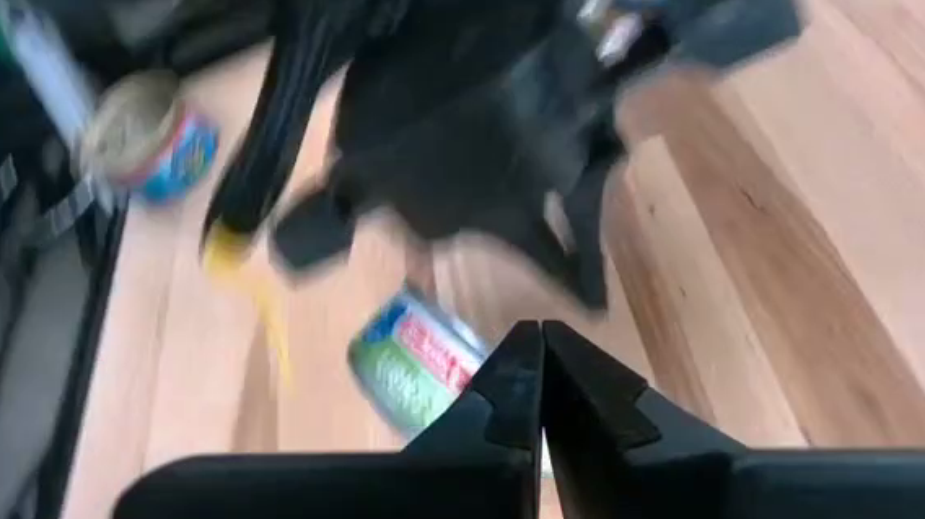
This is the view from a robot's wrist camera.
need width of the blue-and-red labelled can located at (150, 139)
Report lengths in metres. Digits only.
0.091
